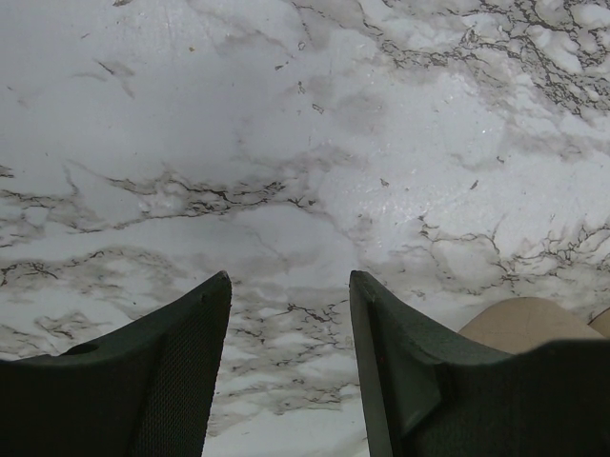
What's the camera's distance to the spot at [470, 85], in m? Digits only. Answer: 0.190
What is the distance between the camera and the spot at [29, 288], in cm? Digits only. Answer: 18.7
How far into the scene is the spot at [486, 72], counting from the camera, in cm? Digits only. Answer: 18.9
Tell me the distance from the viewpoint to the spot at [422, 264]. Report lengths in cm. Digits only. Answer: 22.9
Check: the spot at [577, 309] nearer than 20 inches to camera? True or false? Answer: true
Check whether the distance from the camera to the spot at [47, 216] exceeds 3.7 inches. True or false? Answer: true
